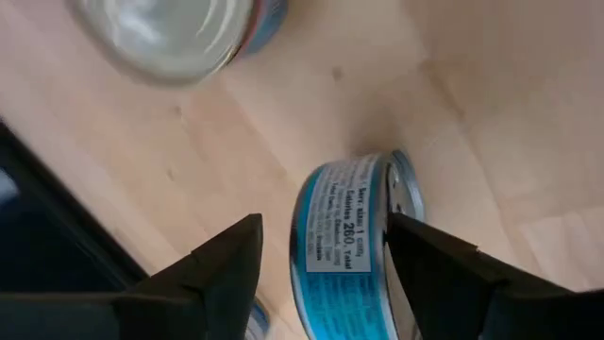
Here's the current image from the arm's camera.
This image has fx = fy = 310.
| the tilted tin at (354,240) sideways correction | 0.005 m right. |
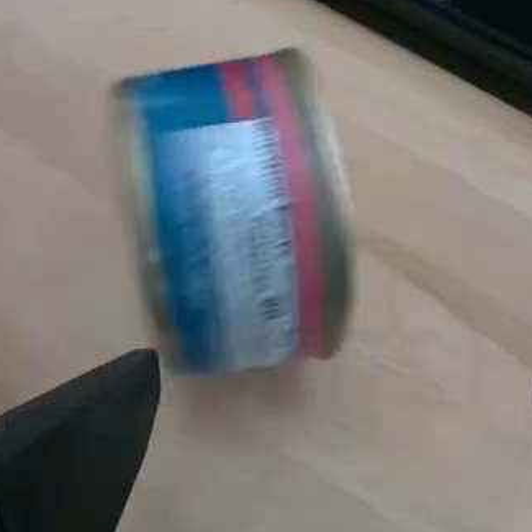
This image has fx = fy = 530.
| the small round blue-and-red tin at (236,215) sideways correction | 0.025 m left. |
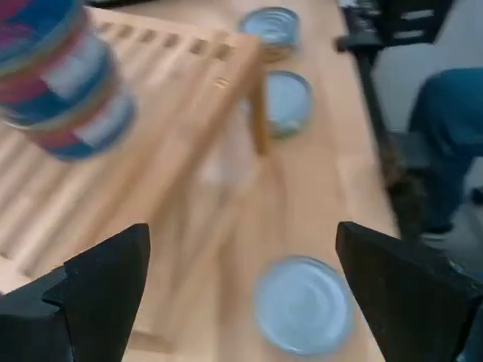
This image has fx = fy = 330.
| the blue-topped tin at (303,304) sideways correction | 0.071 m right. |
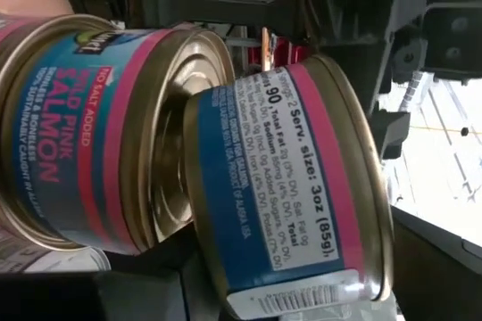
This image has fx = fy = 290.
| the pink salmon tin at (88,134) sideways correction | 0.057 m left. |
